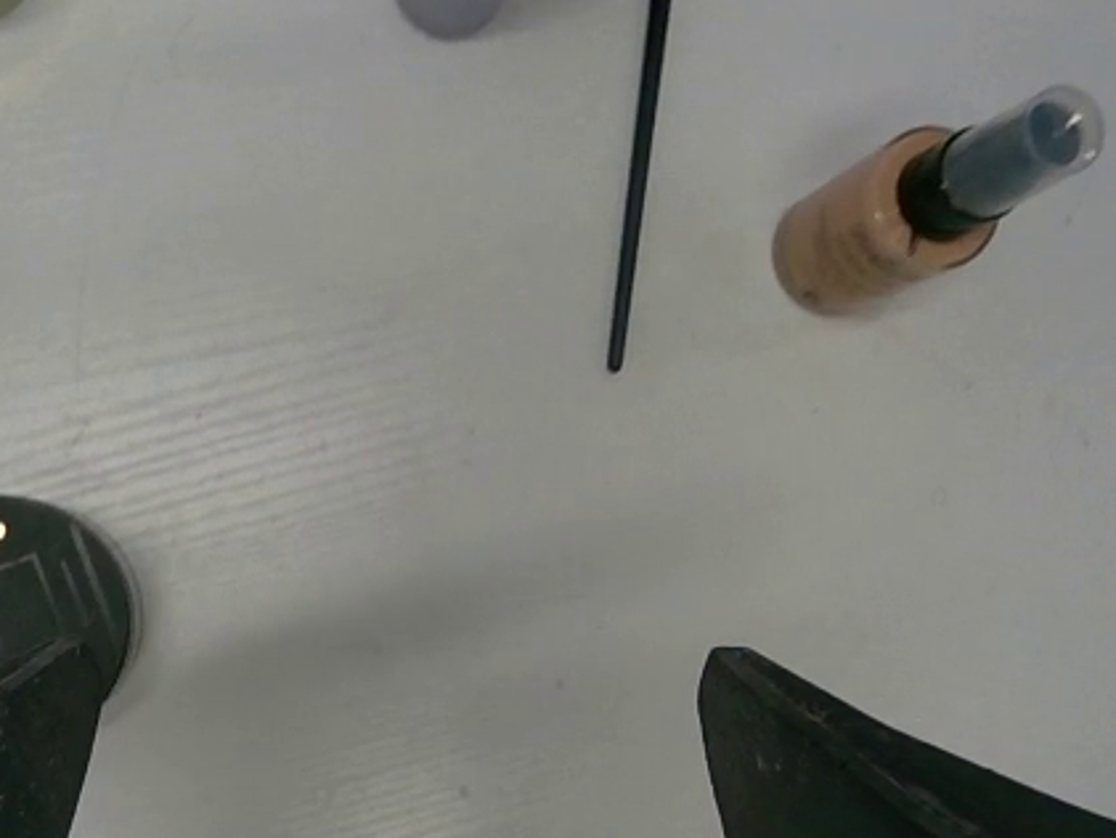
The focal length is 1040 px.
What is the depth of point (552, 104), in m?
0.290
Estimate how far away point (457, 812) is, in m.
0.284
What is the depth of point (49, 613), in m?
0.241
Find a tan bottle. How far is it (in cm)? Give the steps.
Location: (910, 213)
Edge pixels: (907, 132), (970, 258)
Span in the image = sqrt((970 - 907)^2 + (258 - 132)^2) = 141 px
Real span: about 3.4 cm
Depth = focal length * real span / span in the image = 1040 * 3.4 / 141 = 25.1 cm
